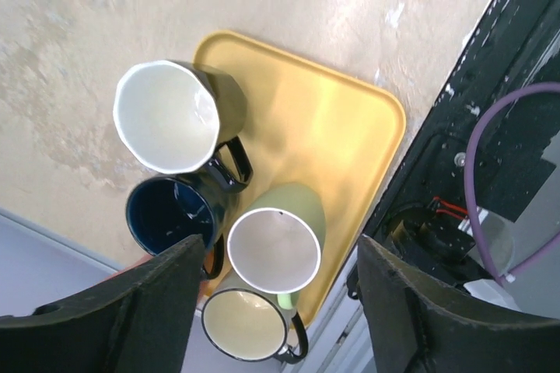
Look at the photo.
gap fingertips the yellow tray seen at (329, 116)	8.5 in
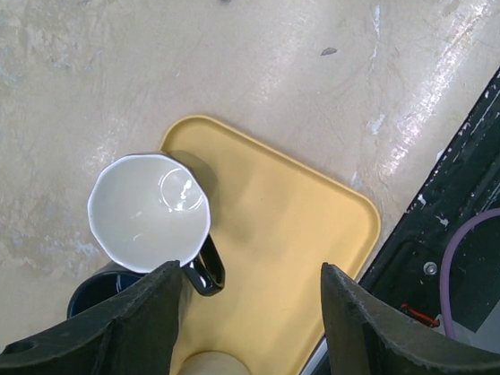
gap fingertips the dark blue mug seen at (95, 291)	8.6 in
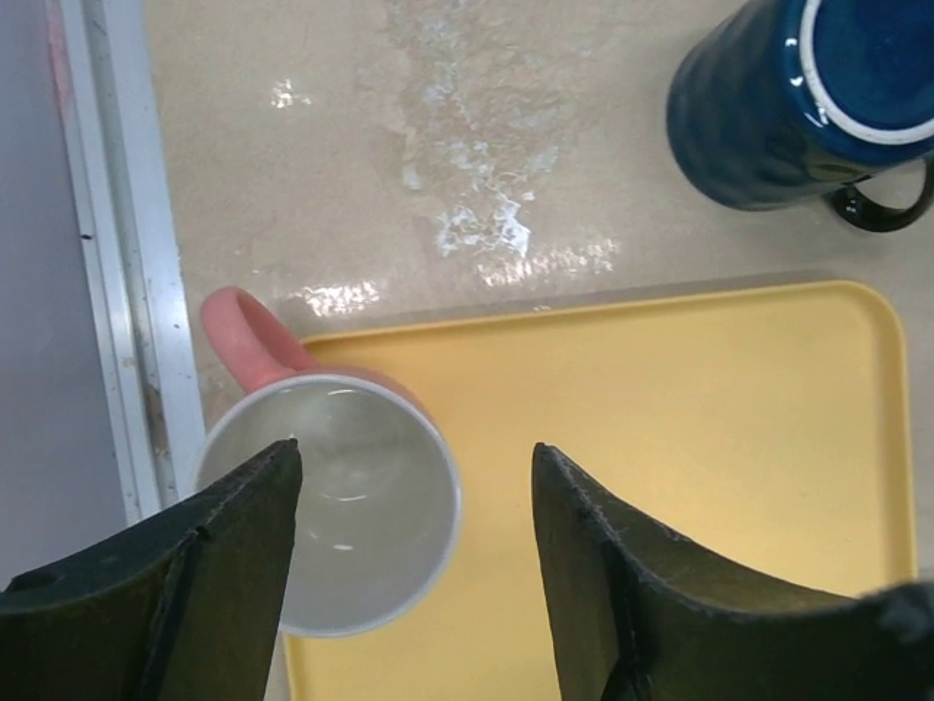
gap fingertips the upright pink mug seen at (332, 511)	3.1 in
